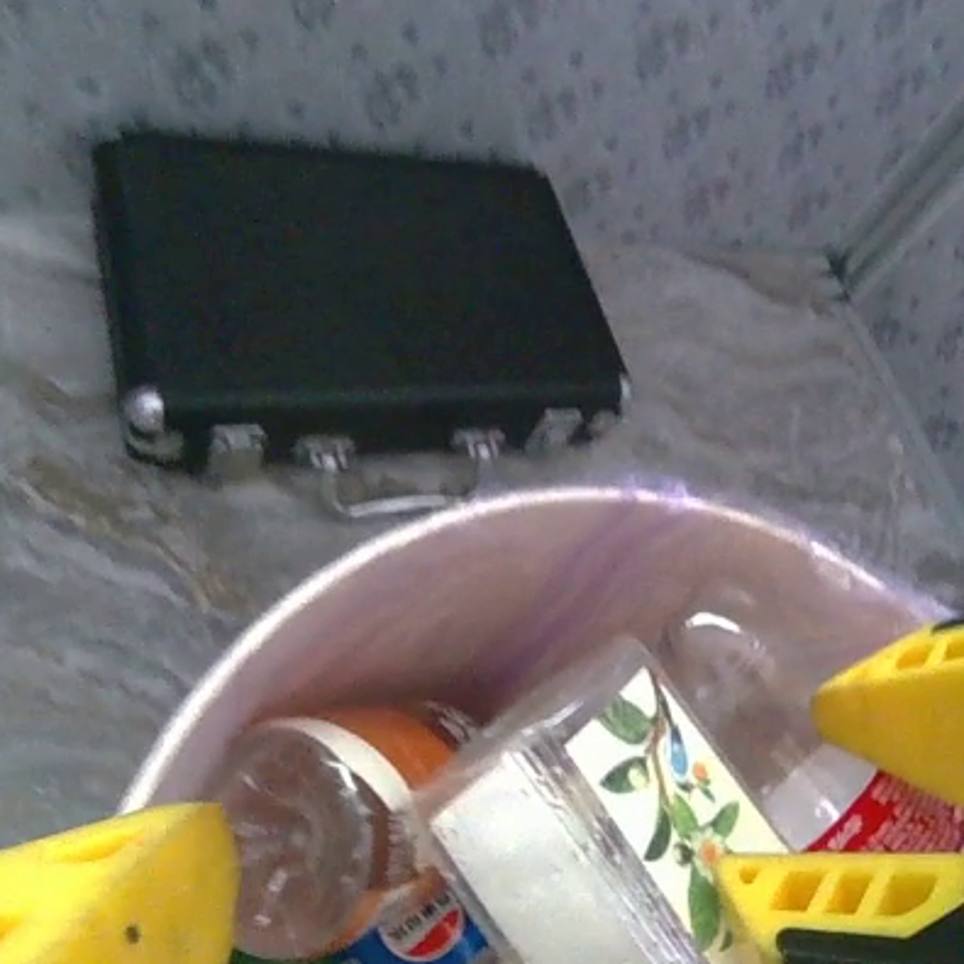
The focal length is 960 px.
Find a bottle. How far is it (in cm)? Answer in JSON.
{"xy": [311, 791], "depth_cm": 23.4}
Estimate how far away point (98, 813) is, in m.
0.431
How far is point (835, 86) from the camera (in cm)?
73.2
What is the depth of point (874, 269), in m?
0.921
